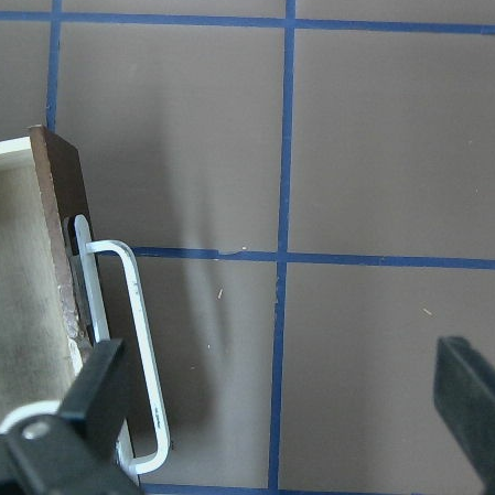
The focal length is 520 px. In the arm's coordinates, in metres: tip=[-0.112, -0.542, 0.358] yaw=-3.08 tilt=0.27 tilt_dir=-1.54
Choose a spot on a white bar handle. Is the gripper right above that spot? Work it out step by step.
White bar handle: at (141, 464)
Going straight down, the gripper lands at: (260, 289)
Gap right in the image ≈ -0.089 m
Gap up in the image ≈ -0.119 m
Image right, in the arm's axes = (cos(yaw), sin(yaw)) = (cos(-3.08), sin(-3.08)) = (-0.998, -0.062)
Image up, in the arm's axes = (-sin(yaw), cos(yaw)) = (0.062, -0.998)
Move = gap right × image right + gap up × image up = -0.089 × (-0.998, -0.062) + (-0.119) × (0.062, -0.998) = (0.081, 0.124) m
Goal = tip + move = (-0.112, -0.542) + (0.081, 0.124) = (-0.031, -0.418) m
Length of the move = √(0.081² + 0.124²) = 0.148 m
Lined up (within 0.02 m)? 0.148 ≥ 0.02, so no
